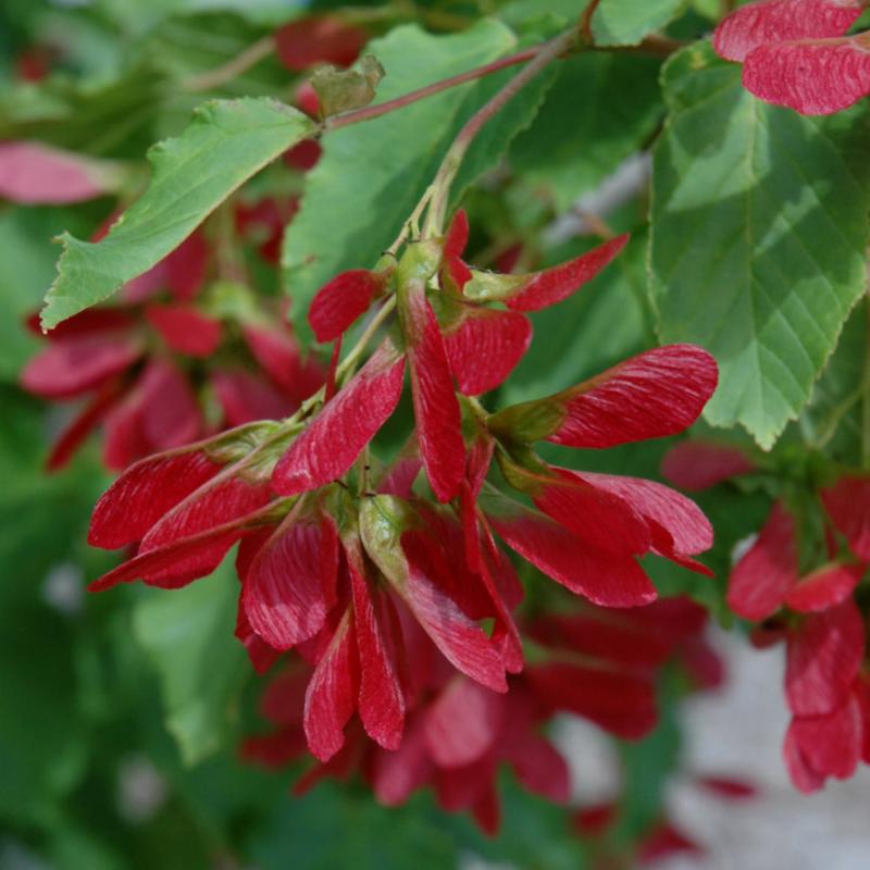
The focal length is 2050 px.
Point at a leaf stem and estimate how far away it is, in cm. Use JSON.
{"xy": [427, 90], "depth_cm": 25.5}
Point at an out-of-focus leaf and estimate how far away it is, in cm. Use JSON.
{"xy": [398, 154], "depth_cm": 28.2}
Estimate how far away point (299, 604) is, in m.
0.223
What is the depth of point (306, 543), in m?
0.224
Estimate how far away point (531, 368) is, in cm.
30.9
